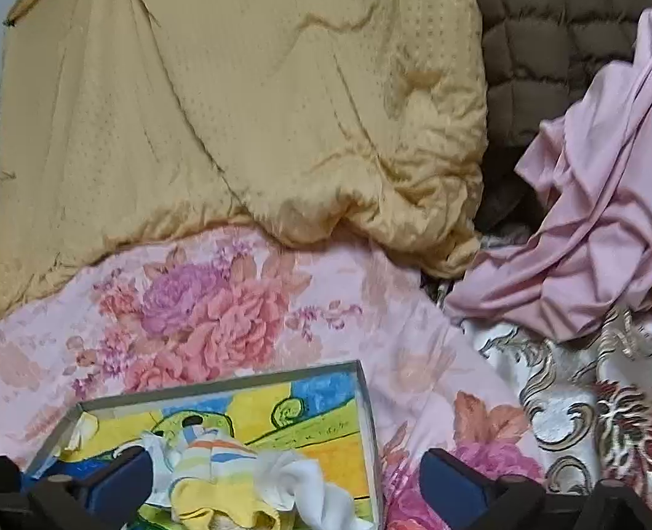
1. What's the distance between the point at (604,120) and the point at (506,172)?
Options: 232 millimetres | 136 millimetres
232 millimetres
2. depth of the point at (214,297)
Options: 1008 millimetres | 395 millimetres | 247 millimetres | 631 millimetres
631 millimetres
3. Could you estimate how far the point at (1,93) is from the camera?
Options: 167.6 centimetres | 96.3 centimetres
96.3 centimetres
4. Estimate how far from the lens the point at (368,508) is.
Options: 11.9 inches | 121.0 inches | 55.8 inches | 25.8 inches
11.9 inches
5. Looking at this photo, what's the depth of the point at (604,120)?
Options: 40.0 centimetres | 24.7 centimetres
40.0 centimetres
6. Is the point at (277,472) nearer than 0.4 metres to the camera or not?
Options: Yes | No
Yes
